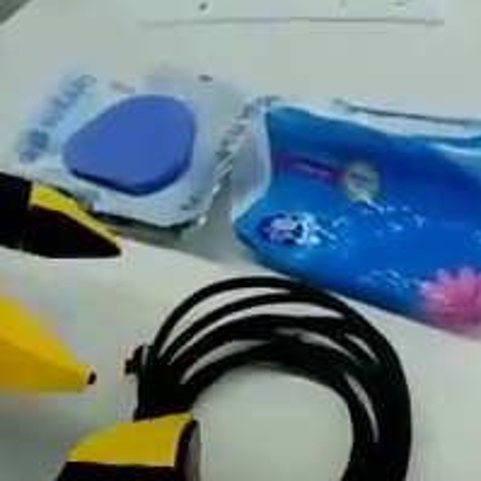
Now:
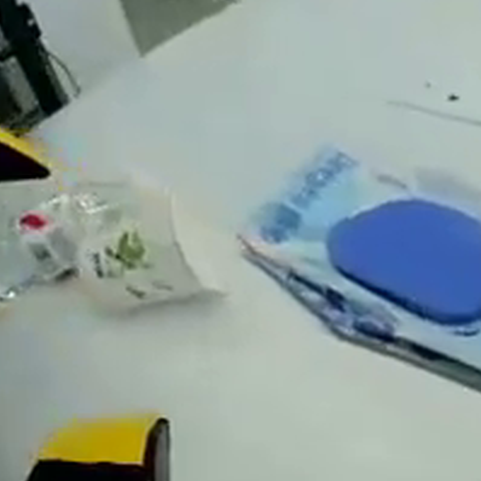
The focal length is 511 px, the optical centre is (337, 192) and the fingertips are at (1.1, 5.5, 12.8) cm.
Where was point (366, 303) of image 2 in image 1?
[82, 192]
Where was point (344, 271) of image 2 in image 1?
[73, 170]
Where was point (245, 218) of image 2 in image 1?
[10, 149]
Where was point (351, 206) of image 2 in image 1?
[87, 117]
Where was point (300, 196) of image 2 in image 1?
[49, 119]
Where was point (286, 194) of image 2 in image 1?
[37, 120]
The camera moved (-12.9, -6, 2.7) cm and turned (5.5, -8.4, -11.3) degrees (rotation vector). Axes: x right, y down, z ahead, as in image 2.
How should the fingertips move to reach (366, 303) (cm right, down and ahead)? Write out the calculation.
Match in image 1: (82, 192)
Lens distortion: too large to triangulate
Depth ≈ 27.7 cm
Right of the camera = (x - centre x) × depth / focal length = (366 - 337) × 27.7 / 511 = 1.6 cm
Down from the camera = (y - centre y) × depth / focal length = (303 - 192) × 27.7 / 511 = 6.0 cm
From the fingertips = (right, down, depth) - fingertips = (1.6, 6.0, 27.7) - (1.1, 5.5, 12.8) = (0.5, 0.5, 14.9) cm
If I closed now, would that point be between the fingertips? no
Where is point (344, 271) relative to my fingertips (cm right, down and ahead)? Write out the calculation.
Match in image 1: (73, 170)
Lens distortion: too large to triangulate
Depth ≈ 30.0 cm
Right of the camera = (x - centre x) × depth / focal length = (344 - 337) × 30.0 / 511 = 0.4 cm
Down from the camera = (y - centre y) × depth / focal length = (271 - 192) × 30.0 / 511 = 4.6 cm
From the fingertips = (right, down, depth) - fingertips = (0.4, 4.6, 30.0) - (1.1, 5.5, 12.8) = (-0.7, -0.9, 17.2) cm
If I closed now, would that point be between the fingertips? no
